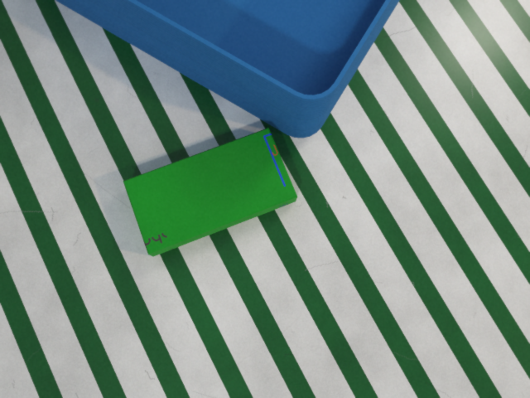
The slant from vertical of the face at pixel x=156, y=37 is 0°.
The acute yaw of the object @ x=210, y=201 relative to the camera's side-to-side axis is 22°.
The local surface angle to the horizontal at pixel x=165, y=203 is 0°.
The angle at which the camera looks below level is 78°.
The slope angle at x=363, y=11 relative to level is 0°.
